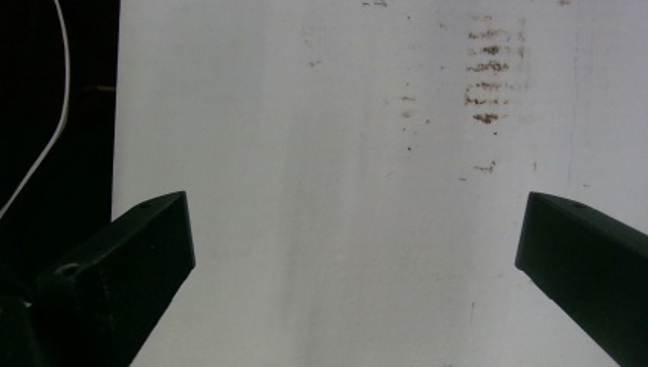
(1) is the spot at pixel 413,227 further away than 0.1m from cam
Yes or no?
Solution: yes
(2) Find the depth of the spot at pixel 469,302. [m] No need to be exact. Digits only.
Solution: 0.22
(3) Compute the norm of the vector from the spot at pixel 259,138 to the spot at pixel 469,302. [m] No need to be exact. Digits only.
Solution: 0.18
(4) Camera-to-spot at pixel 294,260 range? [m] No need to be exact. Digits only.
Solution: 0.21
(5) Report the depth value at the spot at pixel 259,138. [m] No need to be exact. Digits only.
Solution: 0.21
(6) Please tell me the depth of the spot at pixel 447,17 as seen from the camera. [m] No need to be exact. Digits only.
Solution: 0.22
